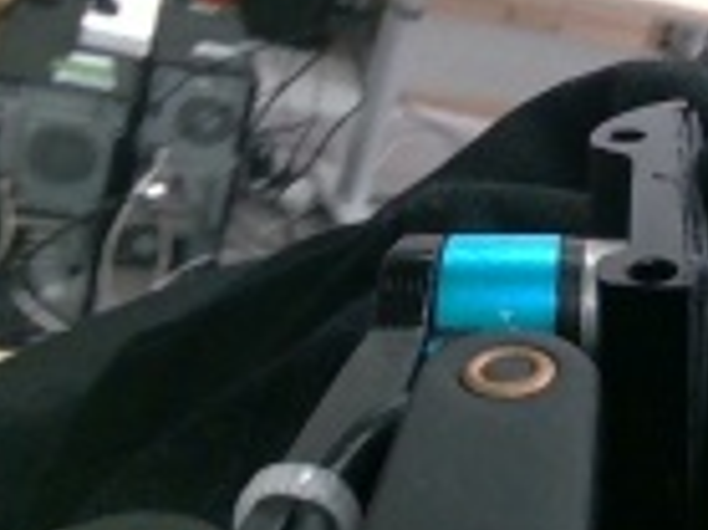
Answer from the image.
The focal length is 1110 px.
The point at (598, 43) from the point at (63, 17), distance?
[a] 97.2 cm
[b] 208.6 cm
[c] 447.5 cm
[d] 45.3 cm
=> [a]
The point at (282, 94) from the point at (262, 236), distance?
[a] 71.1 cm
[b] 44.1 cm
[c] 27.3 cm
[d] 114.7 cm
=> [a]
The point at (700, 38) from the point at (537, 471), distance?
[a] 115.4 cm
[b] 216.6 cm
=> [b]
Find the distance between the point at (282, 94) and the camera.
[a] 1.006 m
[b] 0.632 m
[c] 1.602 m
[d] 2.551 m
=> [d]
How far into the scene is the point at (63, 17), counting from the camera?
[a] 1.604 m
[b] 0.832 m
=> [a]
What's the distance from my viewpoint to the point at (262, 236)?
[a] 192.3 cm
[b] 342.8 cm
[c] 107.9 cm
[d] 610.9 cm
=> [a]
